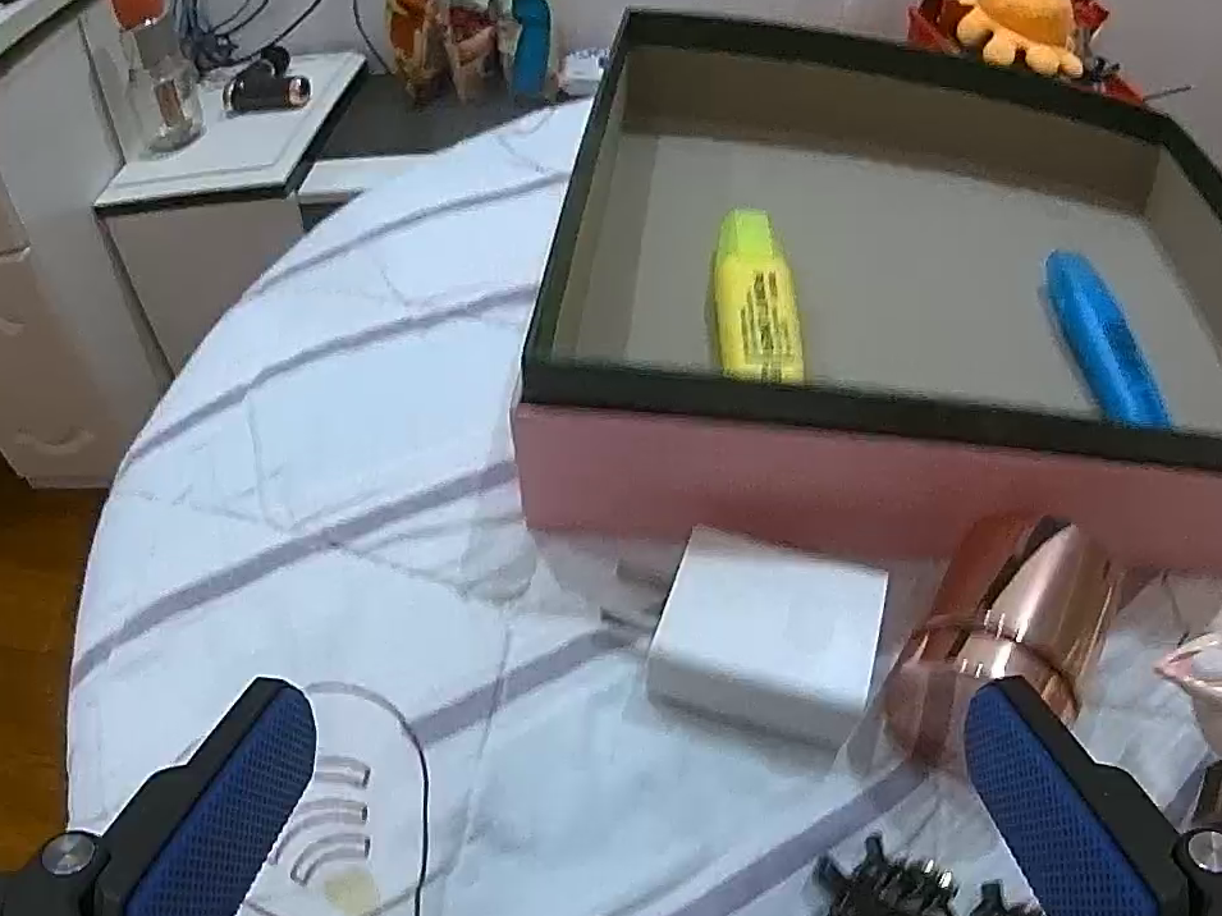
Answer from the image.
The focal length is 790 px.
Seen from the camera, the offset of the white charger at (x=768, y=633) from the pink box at (x=918, y=183) is 101 millimetres to the left, 165 millimetres down and 158 millimetres back.
Which way the white charger at (x=768, y=633) moves to reach the blue highlighter at (x=1088, y=310), left or right in the image: right.
Considering only the image's vertical axis, the way the blue highlighter at (x=1088, y=310) lies from the white charger at (x=768, y=633) is up.
The horizontal direction the yellow highlighter at (x=754, y=282) must move in the image to reach the blue highlighter at (x=1088, y=310) is right.
the white charger at (x=768, y=633) is the destination; in depth from the camera, the blue highlighter at (x=1088, y=310) goes closer
